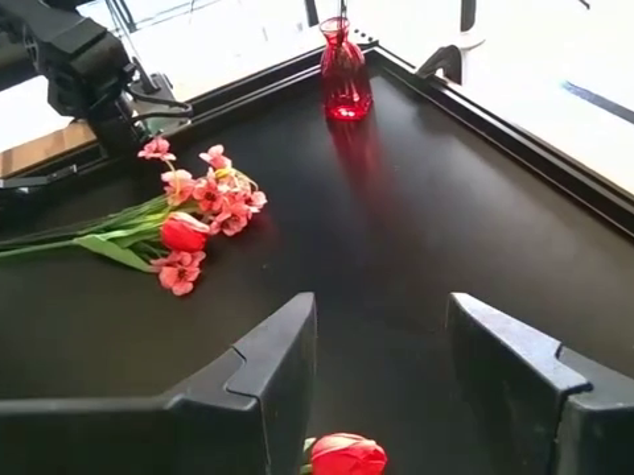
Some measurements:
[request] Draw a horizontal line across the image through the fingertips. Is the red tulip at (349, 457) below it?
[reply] yes
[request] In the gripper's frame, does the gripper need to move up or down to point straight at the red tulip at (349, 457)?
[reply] down
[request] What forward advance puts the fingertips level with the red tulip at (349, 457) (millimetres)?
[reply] 101 mm
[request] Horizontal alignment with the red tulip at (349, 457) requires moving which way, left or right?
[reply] left
